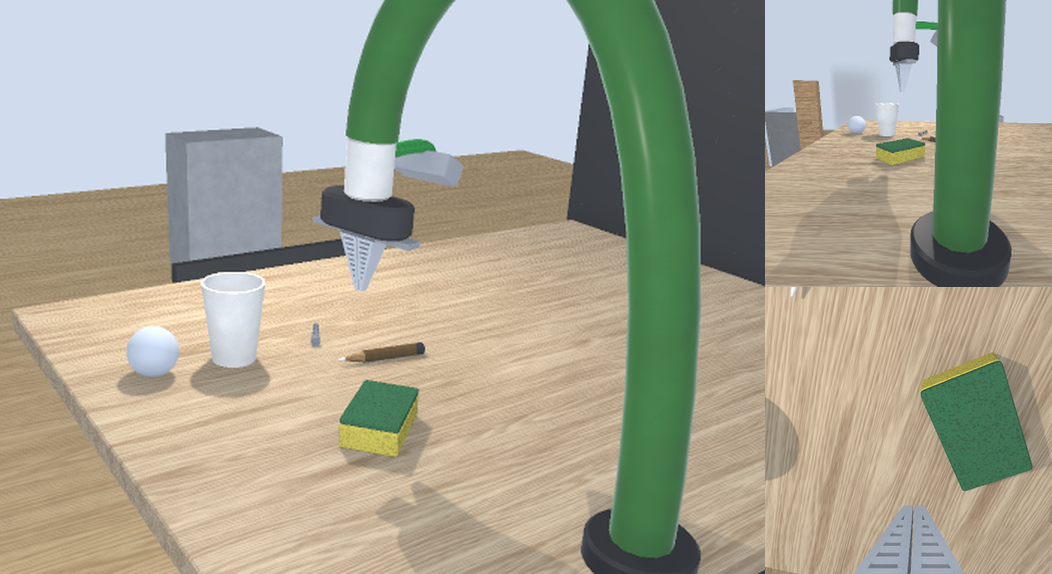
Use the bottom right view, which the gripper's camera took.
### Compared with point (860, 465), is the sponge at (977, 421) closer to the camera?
yes

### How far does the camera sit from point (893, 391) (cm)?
24.7 cm

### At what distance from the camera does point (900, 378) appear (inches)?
9.5 in

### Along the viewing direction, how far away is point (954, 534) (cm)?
30.6 cm

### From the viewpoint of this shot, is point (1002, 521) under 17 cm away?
no

